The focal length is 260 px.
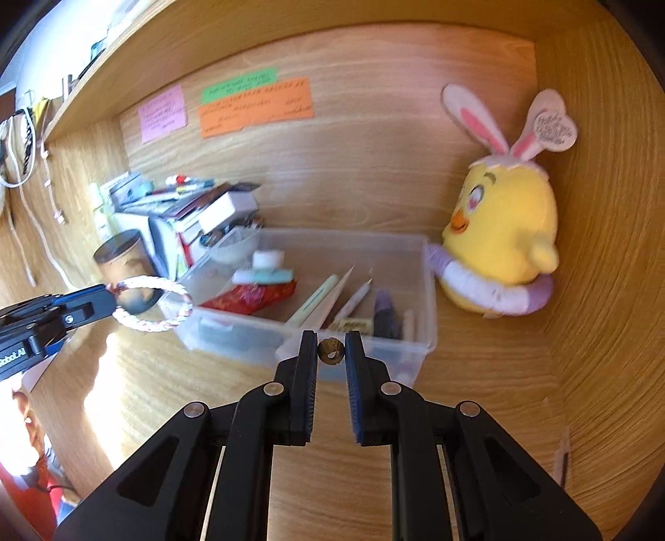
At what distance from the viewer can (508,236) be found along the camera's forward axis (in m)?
0.186

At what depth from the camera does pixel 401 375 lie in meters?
0.190

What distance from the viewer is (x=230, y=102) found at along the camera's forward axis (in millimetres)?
317

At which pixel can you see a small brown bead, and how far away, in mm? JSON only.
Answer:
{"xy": [331, 351], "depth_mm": 118}

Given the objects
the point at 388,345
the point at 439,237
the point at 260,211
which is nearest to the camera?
the point at 388,345

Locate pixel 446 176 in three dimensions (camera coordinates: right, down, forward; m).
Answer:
(0.164, -0.138, 0.309)

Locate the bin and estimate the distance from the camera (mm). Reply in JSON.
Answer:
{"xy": [233, 337], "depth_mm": 223}

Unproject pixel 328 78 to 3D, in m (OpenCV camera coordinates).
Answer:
(0.002, -0.267, 0.270)

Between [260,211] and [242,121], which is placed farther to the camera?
[260,211]

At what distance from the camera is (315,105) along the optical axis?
0.982ft

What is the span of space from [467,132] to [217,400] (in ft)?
1.404

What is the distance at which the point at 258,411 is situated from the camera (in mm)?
66

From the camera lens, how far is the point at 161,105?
1.091 feet

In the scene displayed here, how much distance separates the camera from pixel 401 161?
0.318 metres

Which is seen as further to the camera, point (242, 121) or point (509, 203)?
point (242, 121)

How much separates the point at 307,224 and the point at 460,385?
324mm

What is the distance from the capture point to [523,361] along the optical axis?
0.665ft

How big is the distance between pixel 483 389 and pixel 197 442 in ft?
0.779

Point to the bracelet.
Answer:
[155,307]

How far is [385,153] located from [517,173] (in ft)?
0.608
